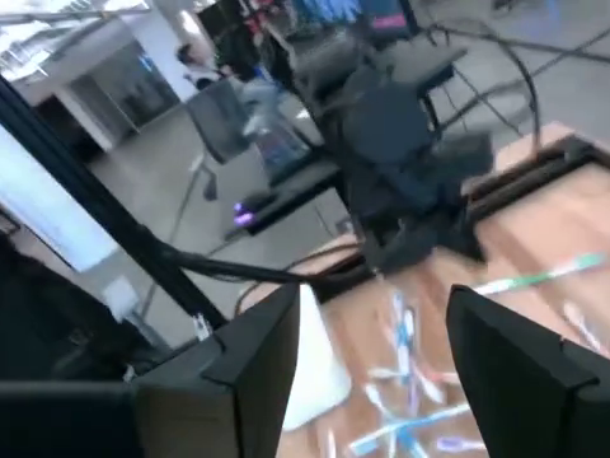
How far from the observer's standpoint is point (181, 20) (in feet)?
14.953

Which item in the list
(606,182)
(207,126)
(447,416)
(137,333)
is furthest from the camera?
(207,126)

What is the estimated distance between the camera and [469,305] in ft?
0.290

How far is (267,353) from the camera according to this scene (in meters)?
0.074

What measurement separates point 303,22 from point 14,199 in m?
3.913

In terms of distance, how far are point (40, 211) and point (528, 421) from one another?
4276 mm

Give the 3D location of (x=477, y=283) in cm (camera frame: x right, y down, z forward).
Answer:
(26.4, 8.2, 60.8)

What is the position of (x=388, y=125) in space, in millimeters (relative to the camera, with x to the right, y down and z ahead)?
(67, -82, 322)

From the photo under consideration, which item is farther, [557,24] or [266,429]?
[557,24]

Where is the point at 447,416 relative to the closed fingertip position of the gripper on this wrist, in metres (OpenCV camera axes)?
(0.153, 0.205, 0.369)

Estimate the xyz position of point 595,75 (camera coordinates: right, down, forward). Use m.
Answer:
(1.823, -0.962, 2.433)

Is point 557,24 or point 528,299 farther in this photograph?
point 557,24

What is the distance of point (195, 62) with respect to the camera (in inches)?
167.23

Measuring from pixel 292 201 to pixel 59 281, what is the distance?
0.952 m

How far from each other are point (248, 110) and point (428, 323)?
3.011 m

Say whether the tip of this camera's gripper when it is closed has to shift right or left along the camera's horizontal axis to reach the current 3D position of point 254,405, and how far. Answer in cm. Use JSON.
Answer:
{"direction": "left", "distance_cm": 2.7}

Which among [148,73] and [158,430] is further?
[148,73]

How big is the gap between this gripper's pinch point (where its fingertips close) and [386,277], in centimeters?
63.3

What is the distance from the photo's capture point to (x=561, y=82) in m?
2.586

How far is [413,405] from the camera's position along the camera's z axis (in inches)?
20.18

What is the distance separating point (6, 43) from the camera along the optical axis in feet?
13.942

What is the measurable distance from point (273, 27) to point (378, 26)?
1.651 feet

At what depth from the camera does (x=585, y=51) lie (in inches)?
107.71

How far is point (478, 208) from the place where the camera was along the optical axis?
2.354 ft

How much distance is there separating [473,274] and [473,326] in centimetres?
58.8

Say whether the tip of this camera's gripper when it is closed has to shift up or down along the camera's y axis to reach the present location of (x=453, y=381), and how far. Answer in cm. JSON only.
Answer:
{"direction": "down", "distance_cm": 17.4}

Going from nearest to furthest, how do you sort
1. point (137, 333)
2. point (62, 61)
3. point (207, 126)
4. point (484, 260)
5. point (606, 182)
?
1. point (484, 260)
2. point (606, 182)
3. point (137, 333)
4. point (207, 126)
5. point (62, 61)
